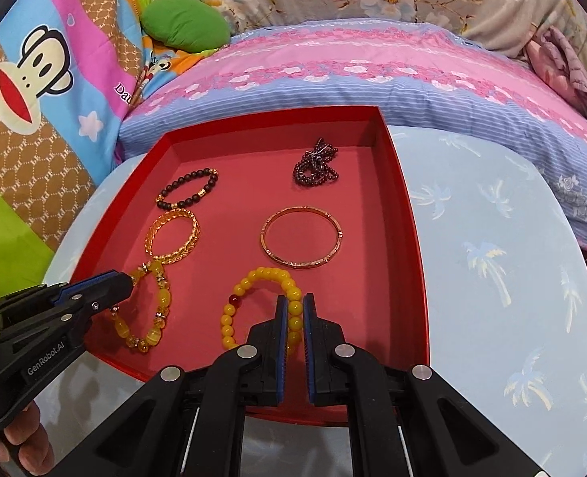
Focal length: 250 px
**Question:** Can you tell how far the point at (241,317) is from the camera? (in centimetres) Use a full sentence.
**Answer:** Seen from the camera, the point at (241,317) lies at a depth of 15 cm.

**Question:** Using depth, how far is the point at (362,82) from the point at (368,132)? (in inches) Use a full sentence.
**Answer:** Between the point at (362,82) and the point at (368,132), the distance is 5 in.

